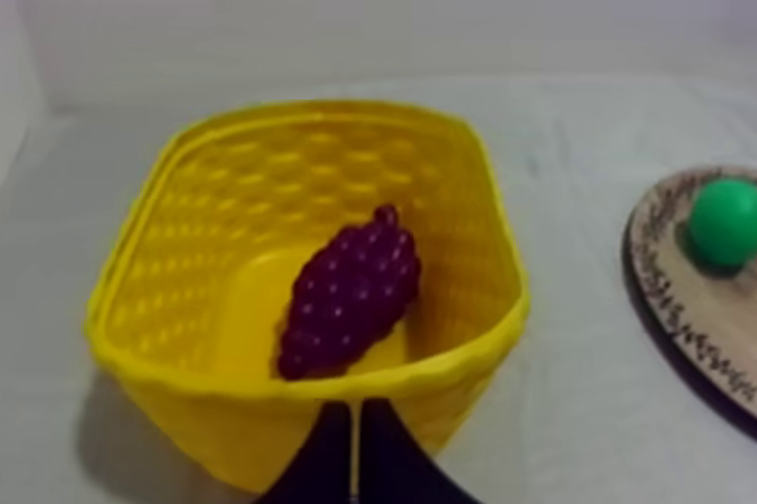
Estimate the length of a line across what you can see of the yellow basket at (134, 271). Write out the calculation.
Physical size ≈ 19.4 cm
Opposite edges: (87, 337), (513, 240)
Apparent size = √((513 − 87)² + (337 − 240)²) = 437 px
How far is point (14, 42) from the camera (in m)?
0.58
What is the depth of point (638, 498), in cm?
28.4
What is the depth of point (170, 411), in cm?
23.8
